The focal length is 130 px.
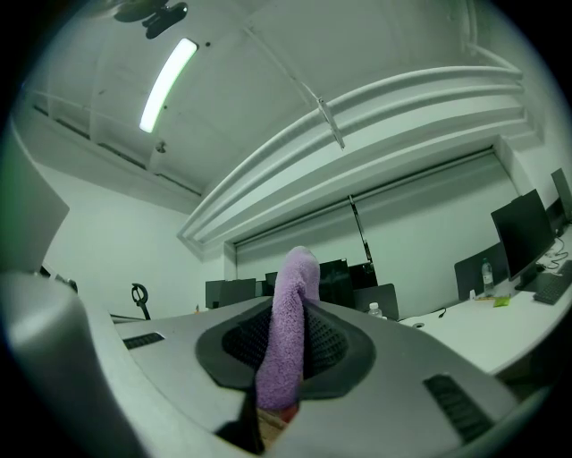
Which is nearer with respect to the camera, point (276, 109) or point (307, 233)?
point (307, 233)

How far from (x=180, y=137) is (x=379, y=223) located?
10.545ft

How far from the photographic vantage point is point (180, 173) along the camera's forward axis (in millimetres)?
2415

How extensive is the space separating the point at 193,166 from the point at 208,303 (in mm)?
2653

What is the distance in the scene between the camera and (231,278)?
1912 millimetres

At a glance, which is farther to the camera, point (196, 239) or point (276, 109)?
point (196, 239)

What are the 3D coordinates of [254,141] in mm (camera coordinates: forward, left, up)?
(2124, 630, 1594)

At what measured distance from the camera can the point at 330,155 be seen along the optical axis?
3.608ft

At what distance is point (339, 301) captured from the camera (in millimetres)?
747

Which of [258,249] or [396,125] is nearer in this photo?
[396,125]

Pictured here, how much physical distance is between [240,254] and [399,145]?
2362mm

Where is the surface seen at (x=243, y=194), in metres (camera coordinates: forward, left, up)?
(1.377, 0.490, 0.390)

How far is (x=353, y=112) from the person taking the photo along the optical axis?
2.658ft

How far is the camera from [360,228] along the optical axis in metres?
1.16

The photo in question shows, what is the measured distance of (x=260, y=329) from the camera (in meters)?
0.08

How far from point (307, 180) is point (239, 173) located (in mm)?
635

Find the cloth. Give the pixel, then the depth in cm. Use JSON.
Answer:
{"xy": [284, 331], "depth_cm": 8.3}

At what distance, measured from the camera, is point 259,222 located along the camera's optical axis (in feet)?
5.29
